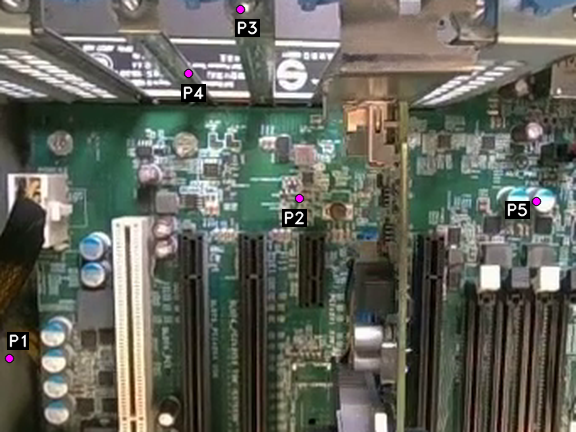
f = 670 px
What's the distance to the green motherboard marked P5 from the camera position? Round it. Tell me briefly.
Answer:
Approximately 23 centimetres.
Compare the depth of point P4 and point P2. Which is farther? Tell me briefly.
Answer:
Farther: point P2
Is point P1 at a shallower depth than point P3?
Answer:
no
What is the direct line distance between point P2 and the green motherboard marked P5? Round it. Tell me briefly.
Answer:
Best guess: 8 centimetres.
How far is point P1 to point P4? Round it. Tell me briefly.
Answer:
Close to 12 centimetres.
